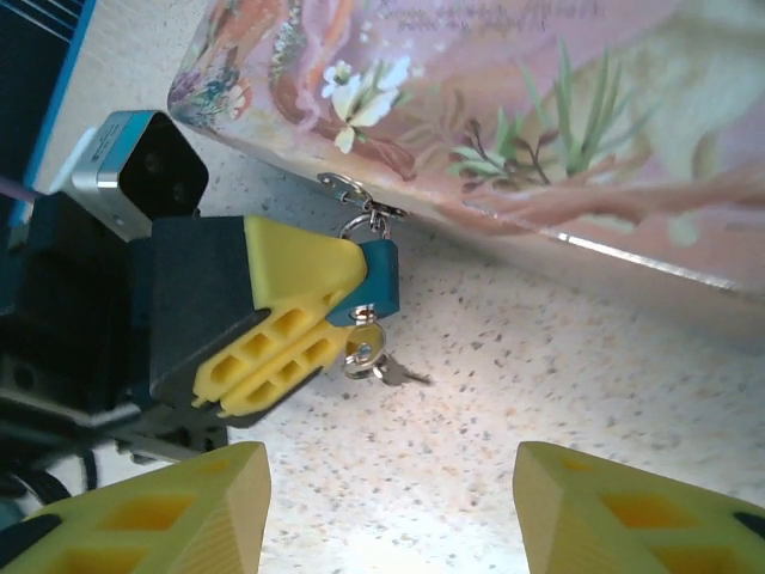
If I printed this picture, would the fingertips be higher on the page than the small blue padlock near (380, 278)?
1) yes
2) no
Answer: 2) no
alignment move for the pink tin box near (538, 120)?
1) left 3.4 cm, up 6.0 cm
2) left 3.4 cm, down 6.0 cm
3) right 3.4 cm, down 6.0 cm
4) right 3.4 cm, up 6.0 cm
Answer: 4) right 3.4 cm, up 6.0 cm
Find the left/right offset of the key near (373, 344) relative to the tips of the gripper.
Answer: left 0.5 cm
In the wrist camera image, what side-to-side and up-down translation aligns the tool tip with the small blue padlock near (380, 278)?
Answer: left 0.3 cm, up 1.0 cm
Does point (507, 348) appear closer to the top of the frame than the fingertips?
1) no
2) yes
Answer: 2) yes
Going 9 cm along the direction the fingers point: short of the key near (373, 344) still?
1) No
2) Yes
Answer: 1) No
